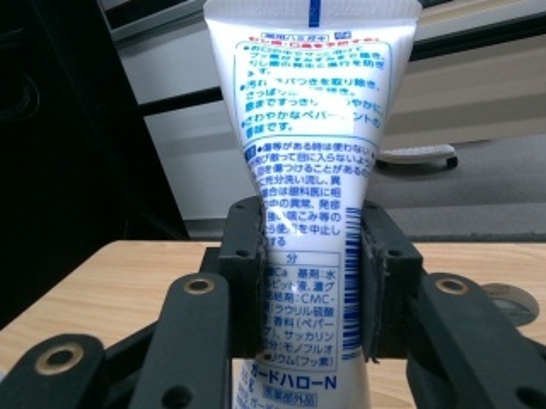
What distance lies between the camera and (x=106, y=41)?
3.993ft

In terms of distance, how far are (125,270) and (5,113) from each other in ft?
3.390

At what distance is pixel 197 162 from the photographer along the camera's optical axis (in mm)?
1604

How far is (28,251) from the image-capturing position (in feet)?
4.193

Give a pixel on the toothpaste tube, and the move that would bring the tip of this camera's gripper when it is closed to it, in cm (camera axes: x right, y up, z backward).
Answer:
[307,171], offset (0.0, 1.7, 2.2)

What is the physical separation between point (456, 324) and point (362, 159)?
4.5 centimetres

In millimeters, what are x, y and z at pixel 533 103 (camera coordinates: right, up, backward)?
(776, 303, -1102)

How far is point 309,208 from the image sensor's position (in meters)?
0.088

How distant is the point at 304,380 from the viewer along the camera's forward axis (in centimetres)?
8.3

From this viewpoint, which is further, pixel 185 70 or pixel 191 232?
pixel 191 232

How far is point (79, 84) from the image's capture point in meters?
1.266

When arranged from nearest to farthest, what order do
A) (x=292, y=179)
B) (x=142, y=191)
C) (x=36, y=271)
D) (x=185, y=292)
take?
(x=185, y=292) → (x=292, y=179) → (x=36, y=271) → (x=142, y=191)

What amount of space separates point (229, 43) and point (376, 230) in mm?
66

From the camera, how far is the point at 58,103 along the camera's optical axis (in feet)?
4.309

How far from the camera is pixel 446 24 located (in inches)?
40.73

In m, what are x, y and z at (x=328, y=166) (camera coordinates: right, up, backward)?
(0.014, 0.009, -0.090)

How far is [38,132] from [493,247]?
142.1cm

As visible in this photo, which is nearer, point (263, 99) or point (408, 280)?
point (408, 280)
